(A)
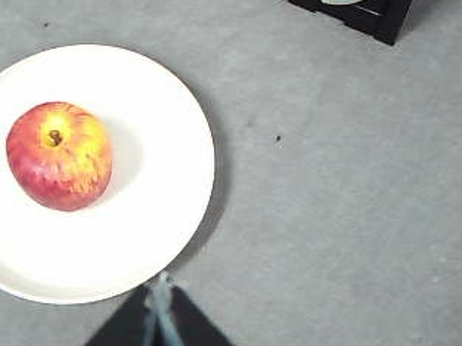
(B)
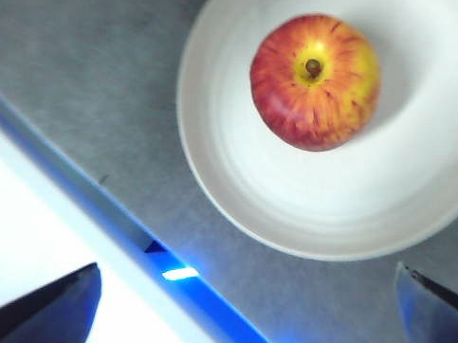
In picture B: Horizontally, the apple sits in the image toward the right.
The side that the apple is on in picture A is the left.
